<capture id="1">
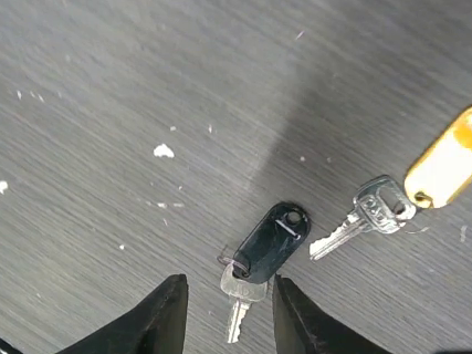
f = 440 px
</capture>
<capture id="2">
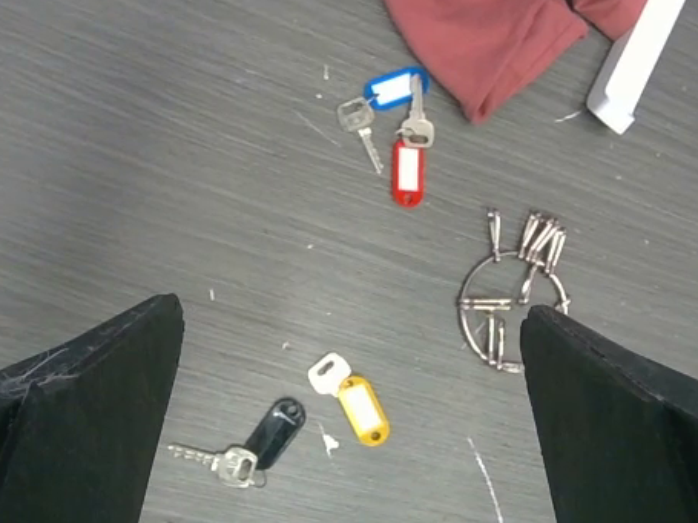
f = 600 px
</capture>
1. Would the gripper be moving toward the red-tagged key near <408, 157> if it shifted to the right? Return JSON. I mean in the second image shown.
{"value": true}
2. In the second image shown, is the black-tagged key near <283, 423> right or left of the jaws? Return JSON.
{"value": "left"}
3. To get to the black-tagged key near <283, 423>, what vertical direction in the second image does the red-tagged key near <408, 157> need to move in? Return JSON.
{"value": "down"}
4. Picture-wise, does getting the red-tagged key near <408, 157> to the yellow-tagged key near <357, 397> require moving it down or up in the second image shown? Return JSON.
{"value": "down"}
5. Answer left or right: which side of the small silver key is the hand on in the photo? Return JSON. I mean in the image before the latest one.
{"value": "left"}
